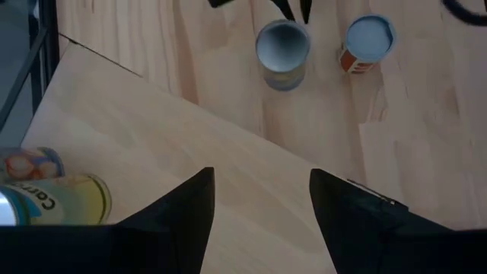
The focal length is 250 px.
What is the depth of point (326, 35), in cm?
39.0
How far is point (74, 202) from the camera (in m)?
0.233
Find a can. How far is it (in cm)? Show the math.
Location: (283, 44)
Edge pixels: (257, 55), (307, 55)
Size in the image = 307 - 257 = 50 px
True size ≈ 6.1 cm
Distance from the camera = focal length · true size / size in the image = 250 · 6.1 / 50 = 30.5 cm
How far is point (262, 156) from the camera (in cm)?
25.2
